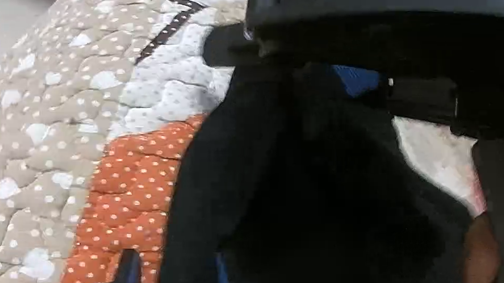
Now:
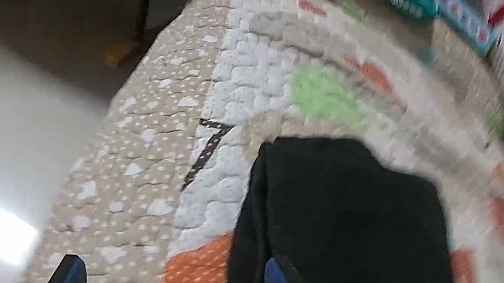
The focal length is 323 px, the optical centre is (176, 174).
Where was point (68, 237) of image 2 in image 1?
out of view
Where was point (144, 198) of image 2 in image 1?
[88, 70]
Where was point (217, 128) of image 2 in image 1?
[186, 6]
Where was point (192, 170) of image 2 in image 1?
[150, 45]
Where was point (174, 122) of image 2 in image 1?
out of view
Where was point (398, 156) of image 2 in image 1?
hidden
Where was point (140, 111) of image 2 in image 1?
out of view
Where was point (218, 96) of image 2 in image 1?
out of view
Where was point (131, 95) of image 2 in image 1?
out of view
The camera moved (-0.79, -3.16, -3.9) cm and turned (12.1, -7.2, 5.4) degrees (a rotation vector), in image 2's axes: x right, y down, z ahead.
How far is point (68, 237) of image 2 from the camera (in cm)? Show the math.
In image 1: out of view, so can't triangulate
Depth ≈ 20.4 cm
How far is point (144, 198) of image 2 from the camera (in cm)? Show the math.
In image 1: (88, 70)
Lens distortion: too large to triangulate
Depth ≈ 20.9 cm
